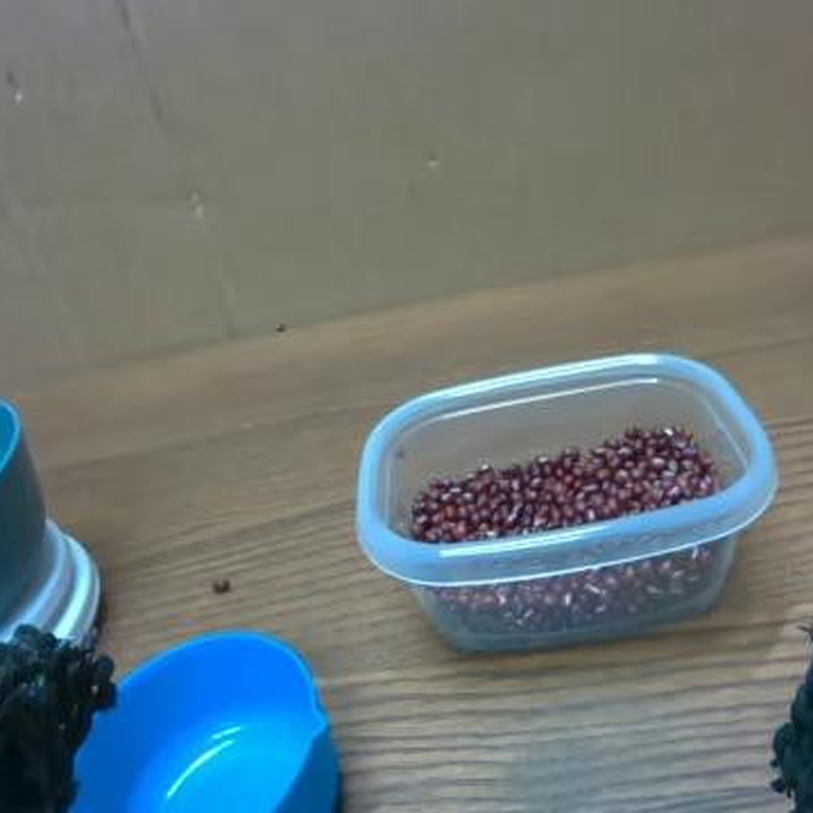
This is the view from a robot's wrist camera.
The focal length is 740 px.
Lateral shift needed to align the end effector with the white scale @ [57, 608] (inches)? left by 7.2
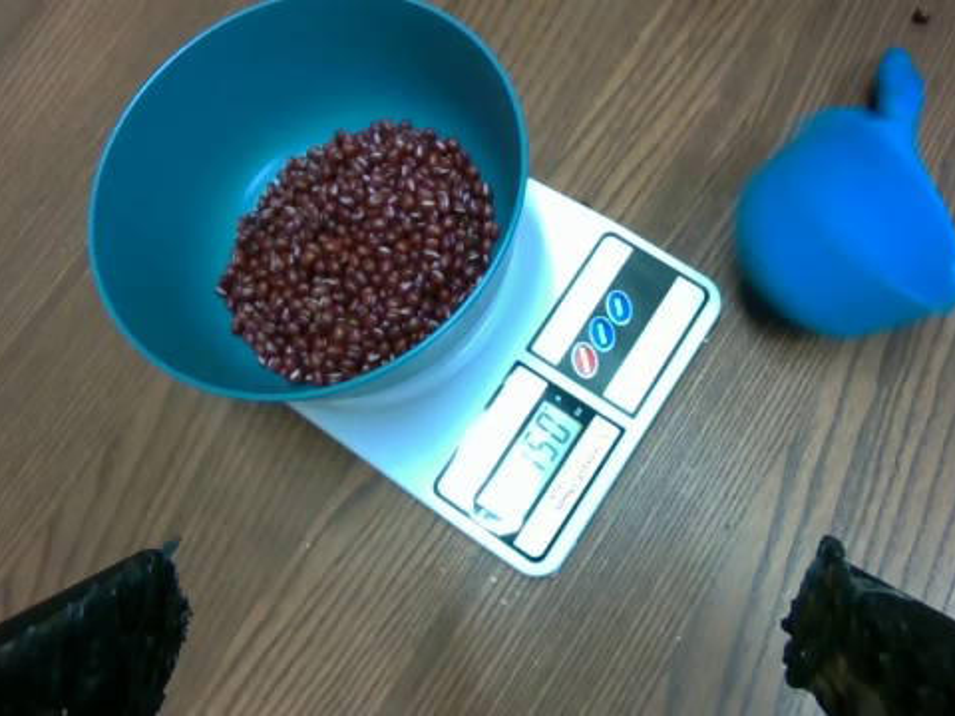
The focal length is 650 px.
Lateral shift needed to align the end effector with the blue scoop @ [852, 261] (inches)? right by 5.1
